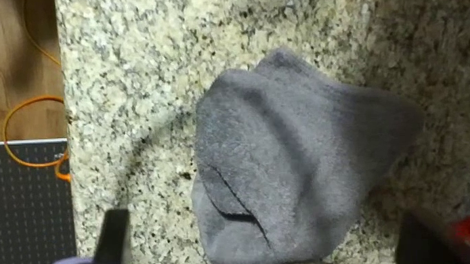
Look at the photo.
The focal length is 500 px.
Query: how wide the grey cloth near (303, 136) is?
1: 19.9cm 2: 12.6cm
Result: 1
